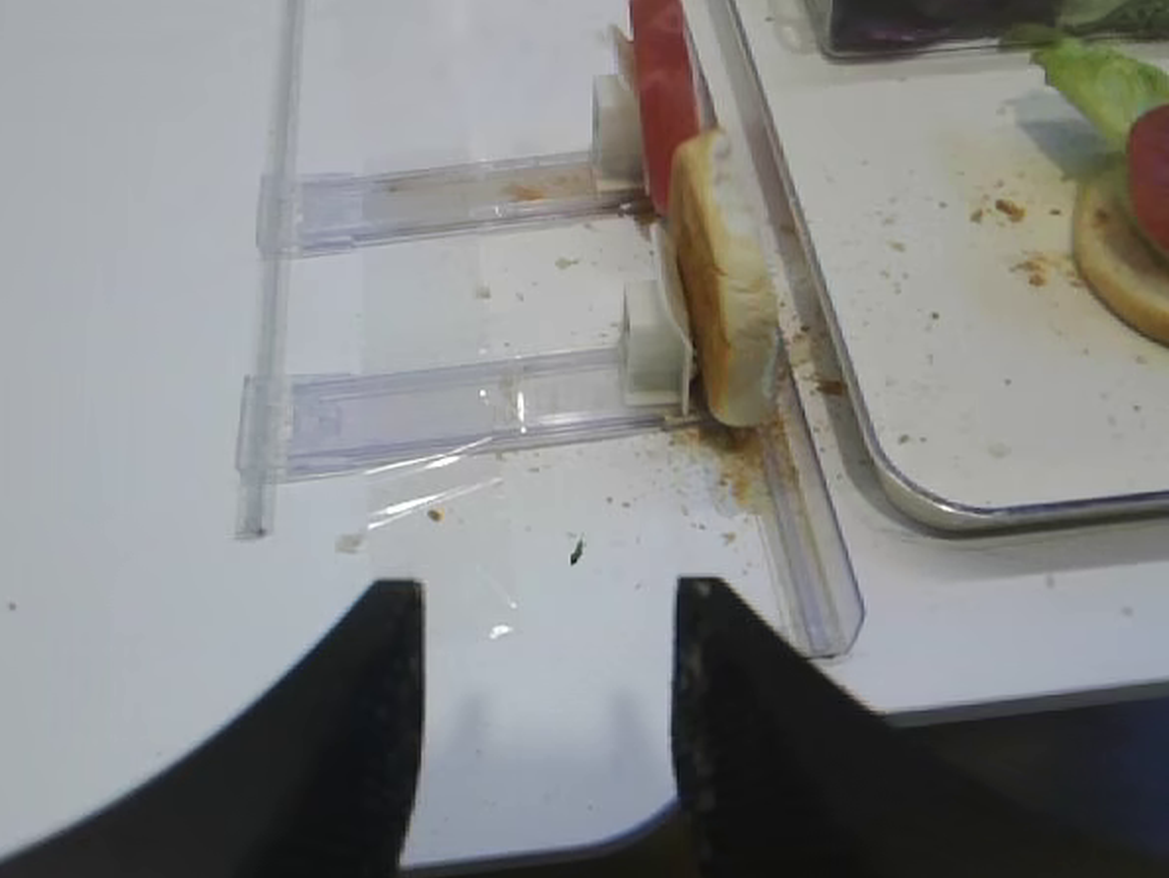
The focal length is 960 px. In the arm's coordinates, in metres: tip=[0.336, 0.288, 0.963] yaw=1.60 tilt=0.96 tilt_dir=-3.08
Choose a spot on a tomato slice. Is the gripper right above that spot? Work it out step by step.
Tomato slice: pixel (664, 75)
Going straight down, the gripper lands at: (573, 863)
Error right in the image ≈ 0.038 m
Error up in the image ≈ 0.228 m
Image right, in the arm's axes = (cos(yaw), sin(yaw)) = (cos(1.60), sin(1.60)) = (-0.029, 1.000)
Image up, in the arm's axes = (-sin(yaw), cos(yaw)) = (-1.000, -0.029)
Move = error right × image right + error up × image up = 0.038 × (-0.029, 1.000) + 0.228 × (-1.000, -0.029) = (-0.229, 0.031) m
Target = tip + move = (0.336, 0.288) + (-0.229, 0.031) = (0.107, 0.319) m
Length of the move = √((-0.229)² + 0.031²) = 0.231 m
Lined up (within 0.02 m)? 0.231 ≥ 0.02, so no
